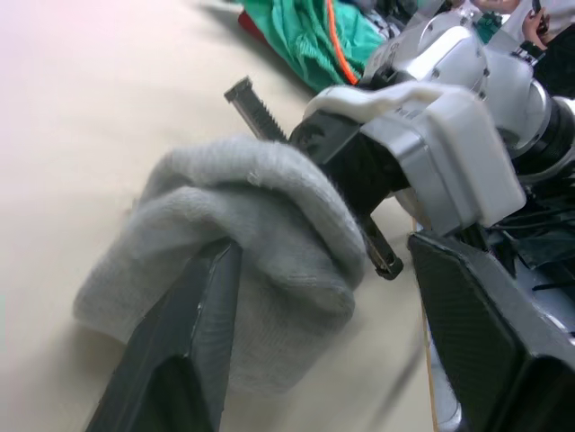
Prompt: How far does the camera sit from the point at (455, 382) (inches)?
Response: 2.8 in

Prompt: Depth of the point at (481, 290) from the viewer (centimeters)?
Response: 6.4 cm

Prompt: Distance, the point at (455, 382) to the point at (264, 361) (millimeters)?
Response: 56 mm

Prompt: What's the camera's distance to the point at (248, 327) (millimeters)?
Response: 104 mm

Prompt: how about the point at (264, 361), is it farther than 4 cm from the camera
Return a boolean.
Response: true

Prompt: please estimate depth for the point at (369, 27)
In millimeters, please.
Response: 437 mm

